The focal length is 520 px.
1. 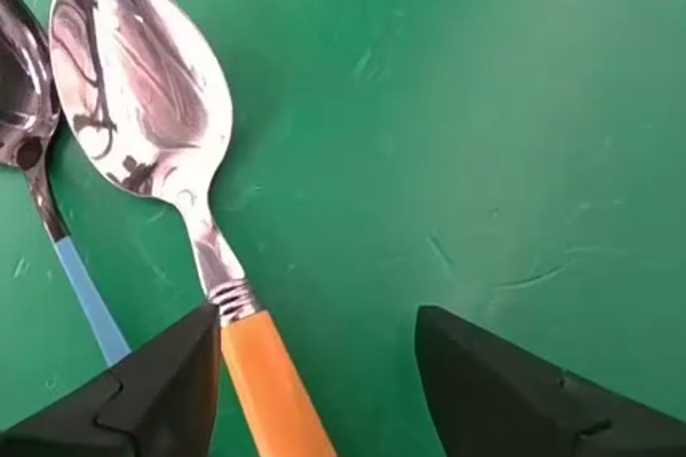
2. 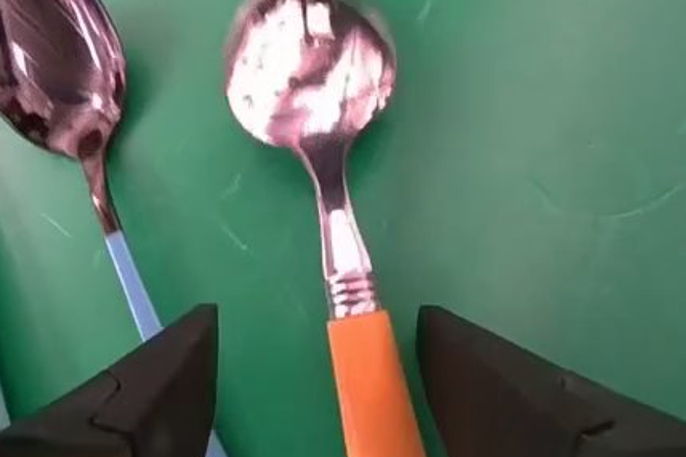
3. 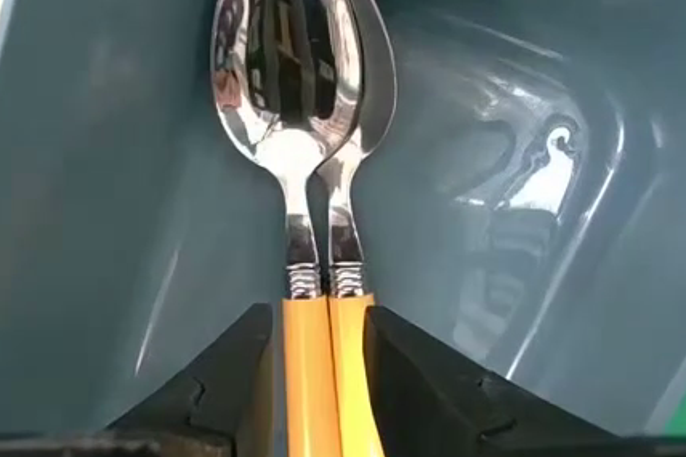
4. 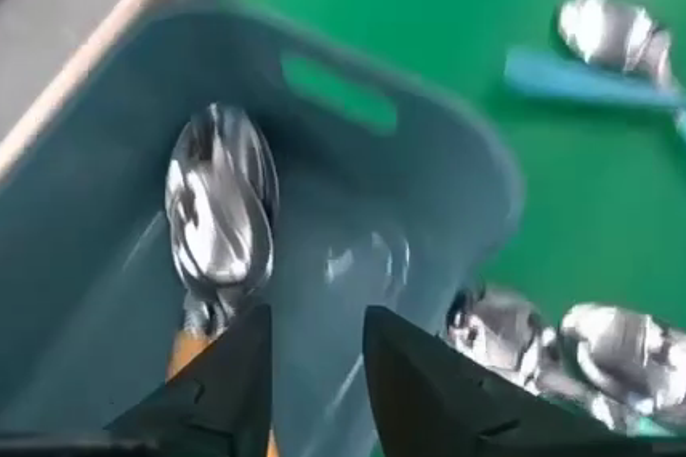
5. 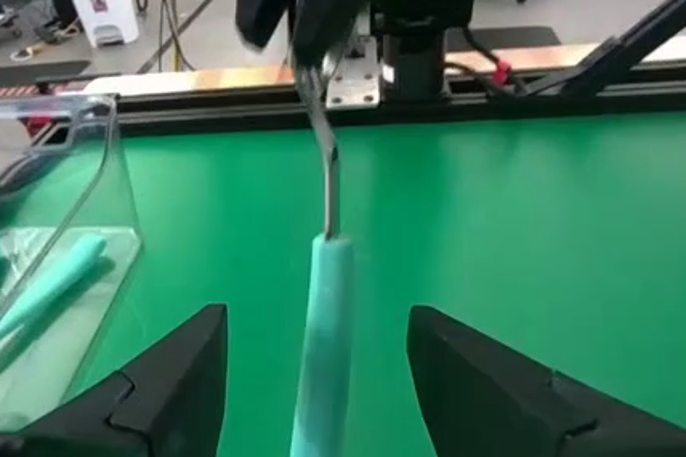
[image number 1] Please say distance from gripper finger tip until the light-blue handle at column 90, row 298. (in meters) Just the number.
0.060

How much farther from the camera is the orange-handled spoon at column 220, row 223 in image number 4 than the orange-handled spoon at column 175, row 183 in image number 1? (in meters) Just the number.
0.086

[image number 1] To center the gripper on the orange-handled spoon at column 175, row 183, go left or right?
left

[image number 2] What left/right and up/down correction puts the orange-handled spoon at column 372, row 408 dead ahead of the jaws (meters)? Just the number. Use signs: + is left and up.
(-0.009, -0.010)

